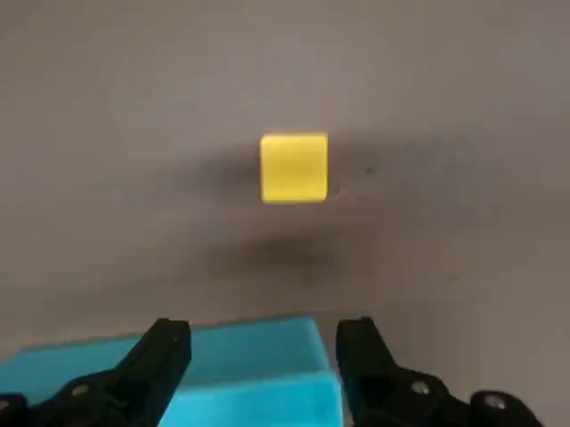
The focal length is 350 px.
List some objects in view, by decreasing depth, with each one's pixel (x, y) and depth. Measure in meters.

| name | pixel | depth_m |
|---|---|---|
| blue box | [272, 372] | 0.255 |
| yellow cube | [294, 166] | 0.253 |

